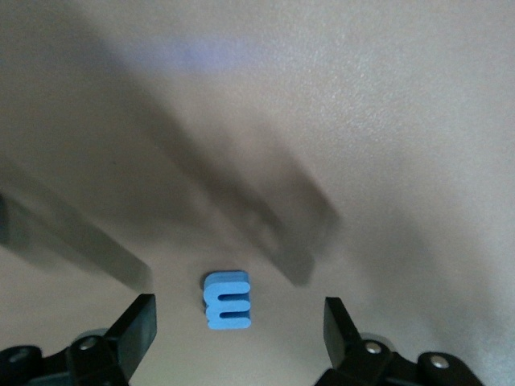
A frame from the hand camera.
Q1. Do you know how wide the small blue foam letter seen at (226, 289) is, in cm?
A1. Something like 2.3 cm.

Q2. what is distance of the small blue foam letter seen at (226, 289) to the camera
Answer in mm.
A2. Around 159 mm.

